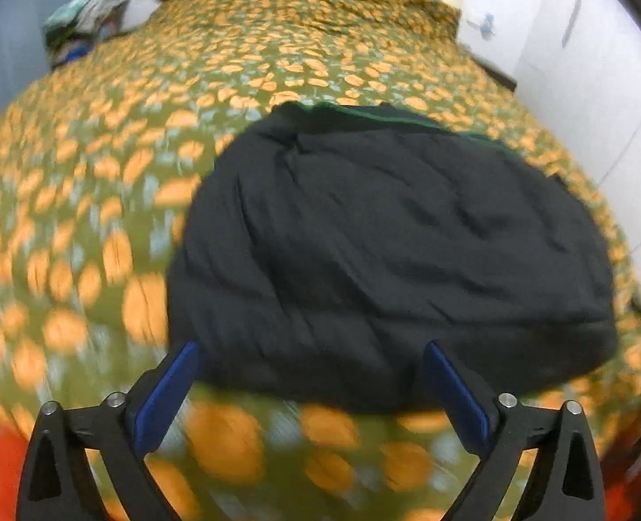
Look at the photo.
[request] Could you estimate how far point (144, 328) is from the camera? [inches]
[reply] I'd say 6.4 inches.
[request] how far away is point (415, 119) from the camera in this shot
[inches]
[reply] Depth: 10.6 inches.
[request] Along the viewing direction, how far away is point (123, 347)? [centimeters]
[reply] About 14.9 centimeters.
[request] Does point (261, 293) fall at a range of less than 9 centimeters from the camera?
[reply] no
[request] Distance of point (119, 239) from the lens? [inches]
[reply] Roughly 7.4 inches.
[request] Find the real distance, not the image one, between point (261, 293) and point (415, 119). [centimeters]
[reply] I get 25.7 centimeters.
